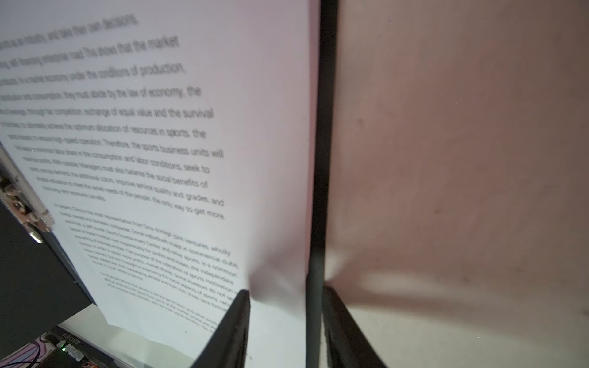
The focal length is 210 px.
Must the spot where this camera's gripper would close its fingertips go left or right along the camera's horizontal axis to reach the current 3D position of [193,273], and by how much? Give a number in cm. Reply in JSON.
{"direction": "left", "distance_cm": 4.8}

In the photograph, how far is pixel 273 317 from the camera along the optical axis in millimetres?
106

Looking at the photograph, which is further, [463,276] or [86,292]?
[86,292]

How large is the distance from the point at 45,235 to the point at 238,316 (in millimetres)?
207

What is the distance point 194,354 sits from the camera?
0.162m

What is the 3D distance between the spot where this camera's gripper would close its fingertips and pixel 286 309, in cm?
0.9

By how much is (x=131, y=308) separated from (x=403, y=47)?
0.233 m

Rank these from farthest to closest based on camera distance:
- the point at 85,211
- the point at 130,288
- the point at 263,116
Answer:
1. the point at 130,288
2. the point at 85,211
3. the point at 263,116

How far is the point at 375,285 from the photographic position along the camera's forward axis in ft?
0.269

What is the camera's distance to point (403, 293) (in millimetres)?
79

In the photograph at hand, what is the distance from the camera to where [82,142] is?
0.095 meters

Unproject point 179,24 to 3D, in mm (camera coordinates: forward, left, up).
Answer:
(57, 29, 41)

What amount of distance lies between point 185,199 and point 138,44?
2.08 inches

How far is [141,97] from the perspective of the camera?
0.072 meters

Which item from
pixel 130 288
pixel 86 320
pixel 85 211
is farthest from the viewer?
pixel 86 320

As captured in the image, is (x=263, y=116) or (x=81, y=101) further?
(x=81, y=101)

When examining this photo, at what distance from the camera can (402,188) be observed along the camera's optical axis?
6.2 centimetres

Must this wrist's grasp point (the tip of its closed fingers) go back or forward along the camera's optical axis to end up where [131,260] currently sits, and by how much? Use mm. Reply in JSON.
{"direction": "forward", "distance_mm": 37}

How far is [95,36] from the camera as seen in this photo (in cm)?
6.8

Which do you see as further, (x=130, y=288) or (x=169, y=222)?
(x=130, y=288)

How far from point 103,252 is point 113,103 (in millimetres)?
116

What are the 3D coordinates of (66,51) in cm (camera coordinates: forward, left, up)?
(7.5, 7.9, 4.5)

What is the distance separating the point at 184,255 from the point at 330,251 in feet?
0.245

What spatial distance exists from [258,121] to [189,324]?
0.148m

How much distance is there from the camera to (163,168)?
0.274 ft

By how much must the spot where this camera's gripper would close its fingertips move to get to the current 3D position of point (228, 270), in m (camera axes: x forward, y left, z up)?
(0.007, 0.026, 0.010)

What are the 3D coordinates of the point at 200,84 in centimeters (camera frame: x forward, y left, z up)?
(6.3, 2.5, 2.8)
